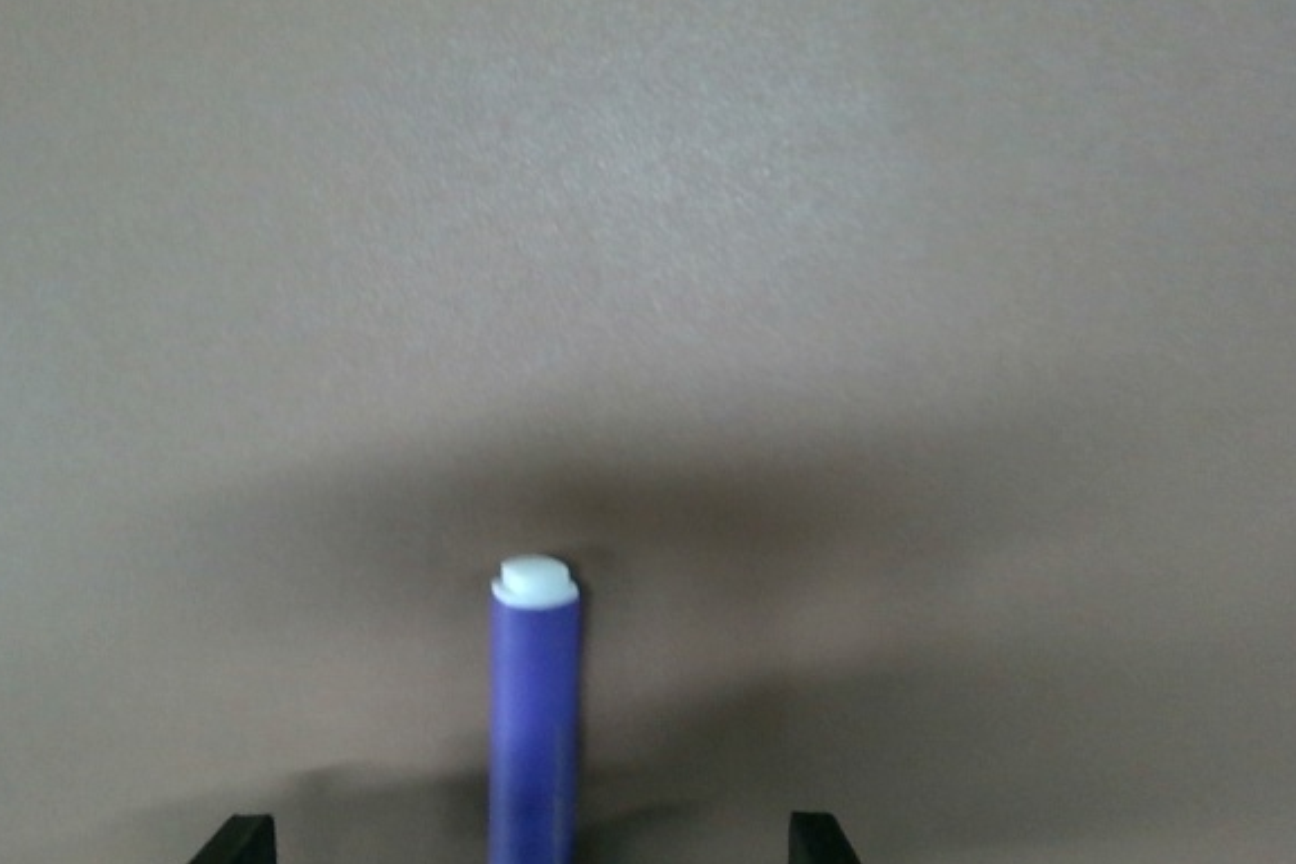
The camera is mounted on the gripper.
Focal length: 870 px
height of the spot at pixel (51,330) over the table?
0.000 m

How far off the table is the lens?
0.150 m

